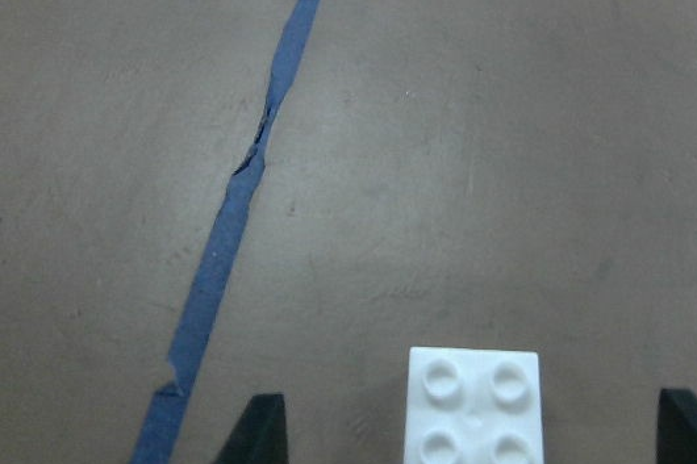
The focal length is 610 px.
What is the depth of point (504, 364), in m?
0.148
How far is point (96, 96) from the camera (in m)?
0.218
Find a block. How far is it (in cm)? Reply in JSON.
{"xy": [475, 433], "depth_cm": 14.1}
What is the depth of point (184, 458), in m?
0.157
